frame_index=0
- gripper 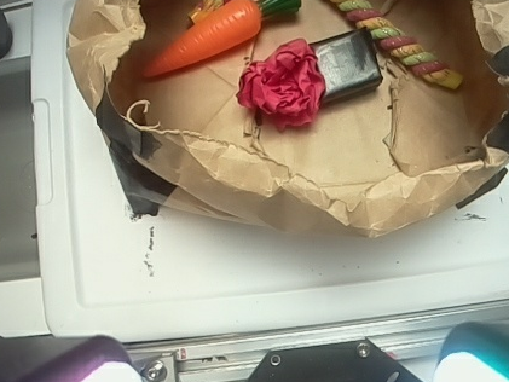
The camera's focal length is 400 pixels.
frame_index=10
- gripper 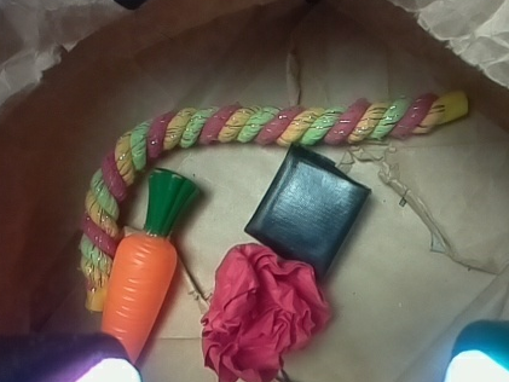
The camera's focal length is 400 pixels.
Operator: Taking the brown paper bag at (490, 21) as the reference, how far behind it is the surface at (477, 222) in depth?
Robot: approximately 8.3 cm
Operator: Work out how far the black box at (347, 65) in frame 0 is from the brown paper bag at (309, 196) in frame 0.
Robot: approximately 14.2 cm
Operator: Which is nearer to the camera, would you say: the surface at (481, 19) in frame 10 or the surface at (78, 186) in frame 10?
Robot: the surface at (481, 19) in frame 10
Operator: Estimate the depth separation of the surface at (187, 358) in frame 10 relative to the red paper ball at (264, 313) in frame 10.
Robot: approximately 3.9 cm
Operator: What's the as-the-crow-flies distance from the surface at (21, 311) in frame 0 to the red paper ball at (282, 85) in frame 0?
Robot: approximately 25.4 cm
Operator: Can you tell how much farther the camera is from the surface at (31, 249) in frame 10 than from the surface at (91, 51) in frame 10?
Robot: approximately 3.7 cm
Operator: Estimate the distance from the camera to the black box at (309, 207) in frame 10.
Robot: approximately 17.6 cm
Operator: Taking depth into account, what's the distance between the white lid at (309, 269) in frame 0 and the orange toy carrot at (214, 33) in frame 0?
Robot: approximately 18.2 cm
